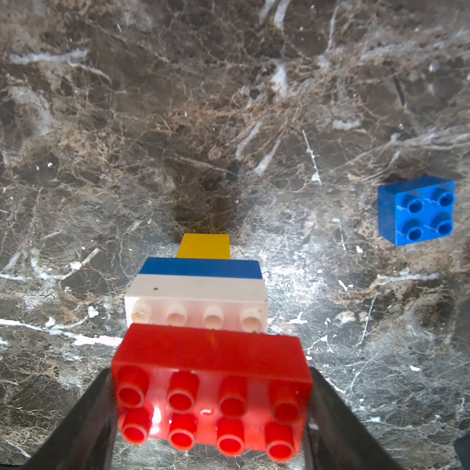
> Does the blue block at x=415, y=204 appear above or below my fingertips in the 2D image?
Above.
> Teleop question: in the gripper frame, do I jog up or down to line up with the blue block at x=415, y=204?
Up.
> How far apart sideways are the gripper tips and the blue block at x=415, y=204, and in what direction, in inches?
Right: 4.7 inches.
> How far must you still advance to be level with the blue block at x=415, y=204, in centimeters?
8.0 centimeters.
